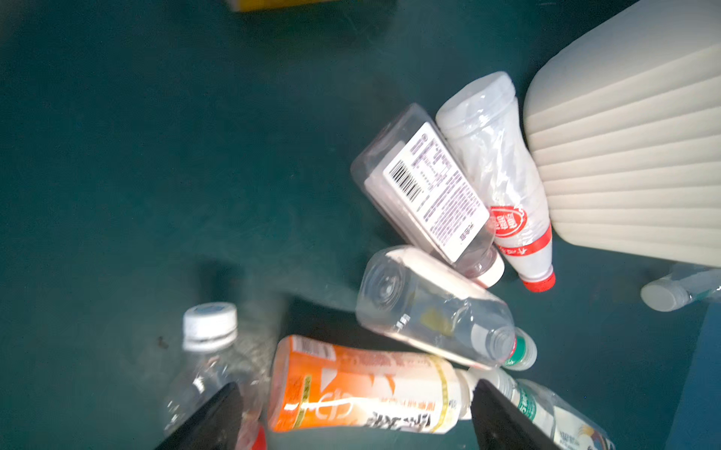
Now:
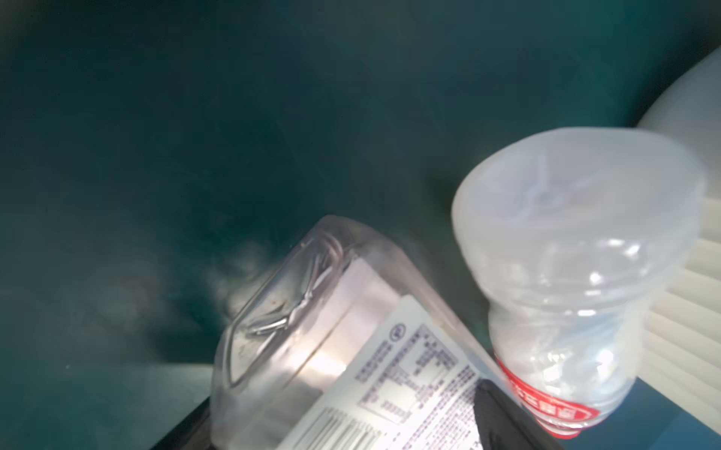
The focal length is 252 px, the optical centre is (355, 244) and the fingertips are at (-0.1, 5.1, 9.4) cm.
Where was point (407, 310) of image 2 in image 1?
[427, 128]
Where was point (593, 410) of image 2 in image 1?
[521, 211]
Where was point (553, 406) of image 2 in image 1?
[503, 217]
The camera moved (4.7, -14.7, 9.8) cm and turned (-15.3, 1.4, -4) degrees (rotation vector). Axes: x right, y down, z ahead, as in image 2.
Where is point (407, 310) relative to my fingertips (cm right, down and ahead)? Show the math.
Same point in image 1: (427, 128)
Lens distortion: small, but non-square pixels can throw off triangulation
Estimated depth ≈ 7.2 cm
Right of the camera ≈ 1.5 cm
Down from the camera ≈ 1.7 cm
From the fingertips = (right, down, depth) - fingertips = (1.5, 1.7, 7.2) - (-0.1, 5.1, 9.4) = (1.6, -3.4, -2.2) cm
Between the fingers? no
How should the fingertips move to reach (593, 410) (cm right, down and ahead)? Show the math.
Same point in image 1: (521, 211)
Lens distortion: small
Without the rotation = (521, 211) rotated by (15.3, -1.4, 4) degrees = (527, 152)
Shift in y = 152 - 410 = -258 px
Pixels from centre = 152 - 244 = -92 px
Depth = (focal length * move down - pixels from centre * move ahead) / shift = (252 * (-14.7) - (-92) * 9.8) / (-258) = (-3704.4 - (-901.6)) / (-258) = -2802.8 / (-258) = 10.9 cm
Right of the camera ≈ 10.4 cm
Down from the camera ≈ 6.7 cm
From the fingertips = (right, down, depth) - fingertips = (10.4, 6.7, 10.9) - (-0.1, 5.1, 9.4) = (10.5, 1.6, 1.5) cm
Between the fingers? no
